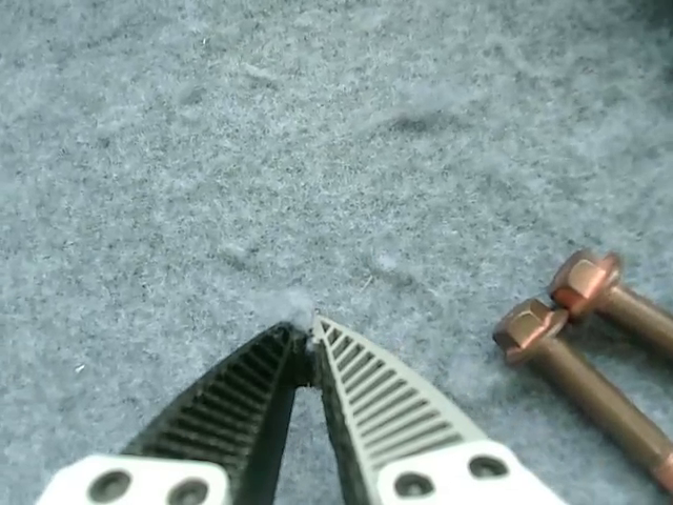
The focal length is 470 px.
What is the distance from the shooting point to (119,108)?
17.7 centimetres

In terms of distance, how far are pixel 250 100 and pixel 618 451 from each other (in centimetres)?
15.2

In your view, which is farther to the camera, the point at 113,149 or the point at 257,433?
the point at 113,149

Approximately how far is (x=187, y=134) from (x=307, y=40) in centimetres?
5.3

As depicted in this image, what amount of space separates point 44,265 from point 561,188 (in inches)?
6.99

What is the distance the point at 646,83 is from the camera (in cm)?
13.3

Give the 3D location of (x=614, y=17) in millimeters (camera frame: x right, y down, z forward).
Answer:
(81, -69, 138)

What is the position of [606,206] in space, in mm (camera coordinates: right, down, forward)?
(74, -13, 131)

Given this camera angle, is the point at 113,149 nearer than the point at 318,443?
No

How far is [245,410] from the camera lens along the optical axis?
0.09 meters

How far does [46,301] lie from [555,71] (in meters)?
0.19

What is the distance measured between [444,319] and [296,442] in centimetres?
5.8

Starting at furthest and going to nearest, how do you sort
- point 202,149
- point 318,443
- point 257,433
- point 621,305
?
1. point 202,149
2. point 318,443
3. point 621,305
4. point 257,433

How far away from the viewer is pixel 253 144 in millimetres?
161

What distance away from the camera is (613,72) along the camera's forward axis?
5.34 inches

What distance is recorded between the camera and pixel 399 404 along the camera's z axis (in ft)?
0.30

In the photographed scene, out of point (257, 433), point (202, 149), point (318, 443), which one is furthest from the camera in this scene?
point (202, 149)

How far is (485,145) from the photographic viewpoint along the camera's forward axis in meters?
0.14

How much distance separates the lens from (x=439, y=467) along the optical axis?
2.91 inches

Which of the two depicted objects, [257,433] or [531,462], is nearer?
[257,433]

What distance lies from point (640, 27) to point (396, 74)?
7.0 centimetres

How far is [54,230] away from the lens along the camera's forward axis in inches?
6.96

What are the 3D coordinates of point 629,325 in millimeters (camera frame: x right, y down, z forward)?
(73, 18, 119)
